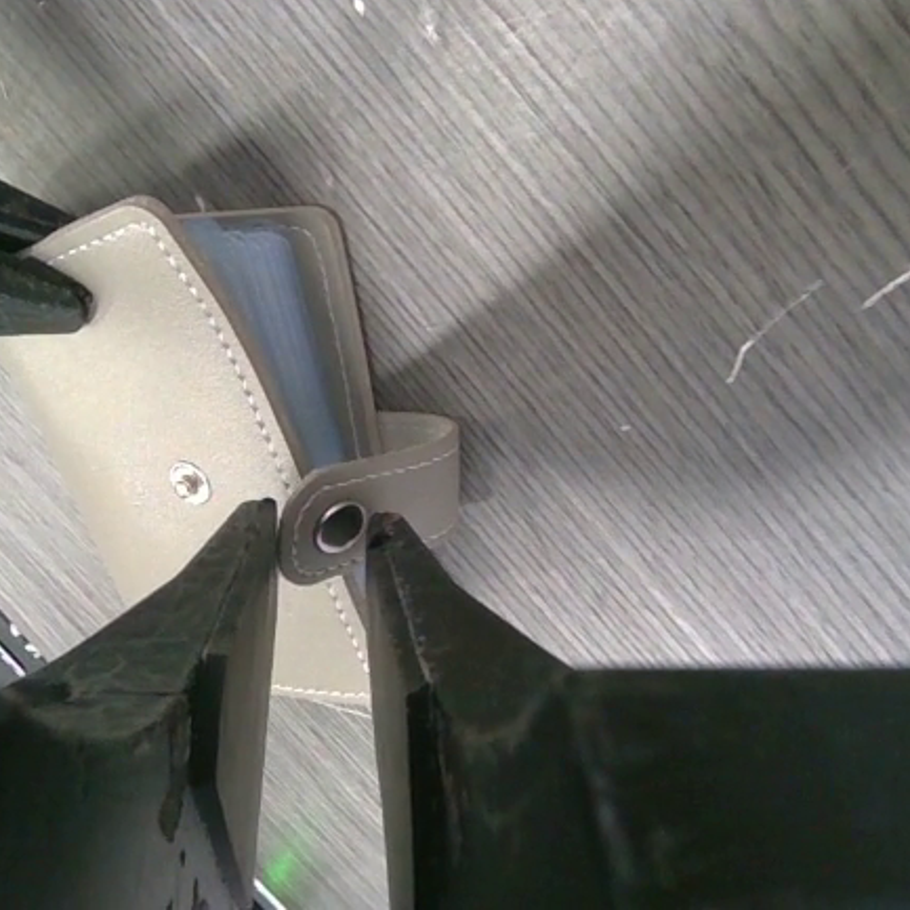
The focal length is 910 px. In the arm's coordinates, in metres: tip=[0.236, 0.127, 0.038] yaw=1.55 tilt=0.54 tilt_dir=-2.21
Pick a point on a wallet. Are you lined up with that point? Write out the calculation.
Wallet: at (200, 396)
Spot straight below the gripper: (317, 527)
Offset right in the image ≈ -0.024 m
Offset up in the image ≈ 0.015 m
Image right, in the arm's axes = (cos(yaw), sin(yaw)) = (cos(1.55), sin(1.55)) = (0.021, 1.000)
Image up, in the arm's axes = (-sin(yaw), cos(yaw)) = (-1.000, 0.021)
Move = offset right * image right + offset up * image up = -0.024 * (0.021, 1.000) + 0.015 * (-1.000, 0.021) = (-0.016, -0.024) m
Goal = tip + move = (0.236, 0.127) + (-0.016, -0.024) = (0.220, 0.103) m
Length of the move = sqrt((-0.016)^2 + (-0.024)^2) = 0.029 m
Lined up (within 0.02 m)? 0.029 >= 0.02, so no
